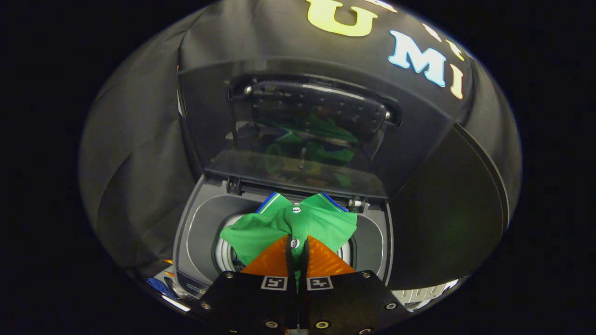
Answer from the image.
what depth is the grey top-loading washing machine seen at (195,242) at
About 0.192 metres from the camera.
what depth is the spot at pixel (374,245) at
About 0.237 metres from the camera.
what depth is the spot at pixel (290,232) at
About 0.140 metres from the camera.
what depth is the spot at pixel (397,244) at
About 0.260 metres from the camera.
